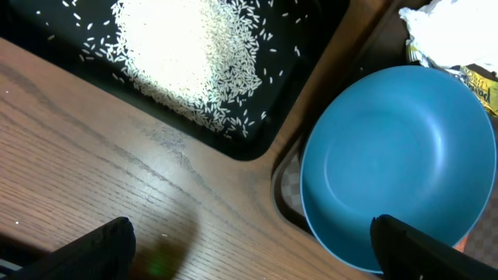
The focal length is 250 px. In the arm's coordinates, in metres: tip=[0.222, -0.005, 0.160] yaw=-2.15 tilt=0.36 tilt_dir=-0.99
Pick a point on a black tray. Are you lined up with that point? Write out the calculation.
Black tray: at (25, 29)
Spot straight below the gripper: (227, 159)
Offset right in the picture: about -0.174 m
Offset up in the picture: about 0.112 m
Picture right, in the arm's axes = (cos(yaw), sin(yaw)) = (cos(-2.15), sin(-2.15)) = (-0.547, -0.837)
Picture up, in the arm's axes = (-sin(yaw), cos(yaw)) = (0.837, -0.547)
Move = offset right * picture right + offset up * picture up = -0.174 * (-0.547, -0.837) + 0.112 * (0.837, -0.547) = (0.189, 0.084) m
Goal = tip + move = (0.222, -0.005) + (0.189, 0.084) = (0.411, 0.079) m
Distance to move = sqrt(0.189^2 + 0.084^2) = 0.207 m
Lined up (within 0.02 m)? 0.207 >= 0.02, so no
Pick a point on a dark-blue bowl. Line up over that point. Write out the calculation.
Dark-blue bowl: at (400, 158)
Spot straight below the gripper: (227, 159)
Offset right in the picture: about 0.196 m
Offset up in the picture: about -0.009 m
Picture right, in the arm's axes = (cos(yaw), sin(yaw)) = (cos(-2.15), sin(-2.15)) = (-0.547, -0.837)
Picture up, in the arm's axes = (-sin(yaw), cos(yaw)) = (0.837, -0.547)
Move = offset right * picture right + offset up * picture up = 0.196 * (-0.547, -0.837) + (-0.009) * (0.837, -0.547) = (-0.115, -0.159) m
Goal = tip + move = (0.222, -0.005) + (-0.115, -0.159) = (0.107, -0.164) m
Distance to move = sqrt((-0.115)^2 + (-0.159)^2) = 0.196 m
Already lined up (within 0.02 m)? 0.196 >= 0.02, so no
